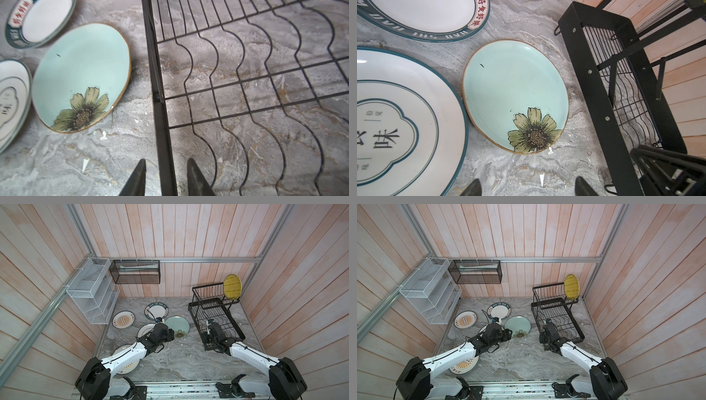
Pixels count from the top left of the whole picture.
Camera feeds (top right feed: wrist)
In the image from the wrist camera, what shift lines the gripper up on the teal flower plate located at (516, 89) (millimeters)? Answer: left by 19, up by 4
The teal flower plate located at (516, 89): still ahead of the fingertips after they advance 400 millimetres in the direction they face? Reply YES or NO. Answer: NO
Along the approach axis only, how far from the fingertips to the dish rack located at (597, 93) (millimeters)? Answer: 196
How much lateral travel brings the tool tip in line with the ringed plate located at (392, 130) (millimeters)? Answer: left by 163
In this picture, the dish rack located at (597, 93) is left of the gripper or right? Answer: right
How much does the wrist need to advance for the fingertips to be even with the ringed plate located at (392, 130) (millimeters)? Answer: 76
